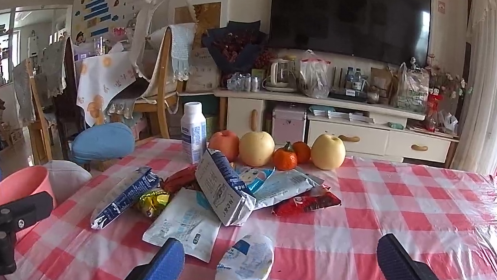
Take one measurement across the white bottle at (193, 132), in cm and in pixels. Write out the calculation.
Physical size ≈ 5.5 cm
Edges: (181, 133), (206, 132)
Size in the image = √((206 - 181)² + (133 - 132)²) = 25 px
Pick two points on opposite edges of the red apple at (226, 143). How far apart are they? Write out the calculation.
Physical size ≈ 7.0 cm
Edges: (213, 134), (238, 152)
Size in the image = √((238 - 213)² + (152 - 134)²) = 31 px
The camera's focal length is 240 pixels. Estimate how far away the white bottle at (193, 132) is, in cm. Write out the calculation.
Depth = focal length × physical size / size in the image = 240 × 5.5 / 25 = 52.8 cm
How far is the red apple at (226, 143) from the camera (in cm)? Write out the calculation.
Depth = focal length × physical size / size in the image = 240 × 7.0 / 31 = 54.2 cm
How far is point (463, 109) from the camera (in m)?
1.43
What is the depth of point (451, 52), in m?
1.41
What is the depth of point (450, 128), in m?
1.37
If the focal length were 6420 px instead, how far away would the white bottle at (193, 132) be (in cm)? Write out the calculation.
Depth = focal length × physical size / size in the image = 6420 × 5.5 / 25 = 1412.4 cm
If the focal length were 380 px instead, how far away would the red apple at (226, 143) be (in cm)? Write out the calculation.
Depth = focal length × physical size / size in the image = 380 × 7.0 / 31 = 85.8 cm
